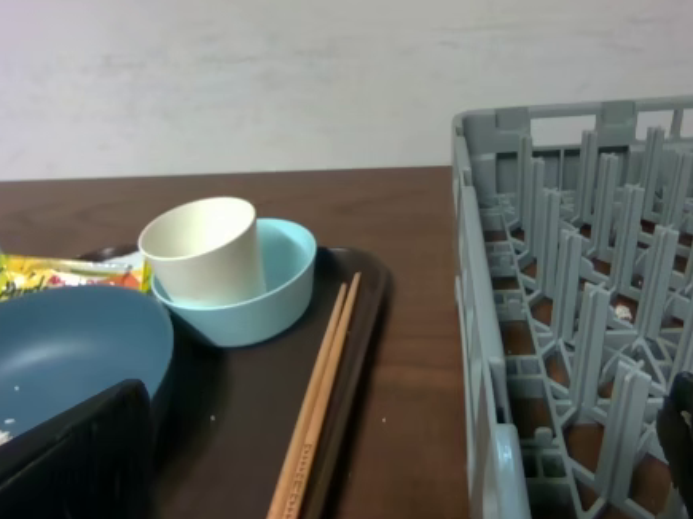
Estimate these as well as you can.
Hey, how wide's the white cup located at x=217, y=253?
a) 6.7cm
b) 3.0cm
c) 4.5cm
a
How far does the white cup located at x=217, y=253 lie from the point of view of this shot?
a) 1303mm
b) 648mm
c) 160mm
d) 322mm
d
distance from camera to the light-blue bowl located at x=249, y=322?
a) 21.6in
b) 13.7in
b
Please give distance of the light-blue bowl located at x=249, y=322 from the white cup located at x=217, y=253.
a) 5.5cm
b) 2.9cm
a
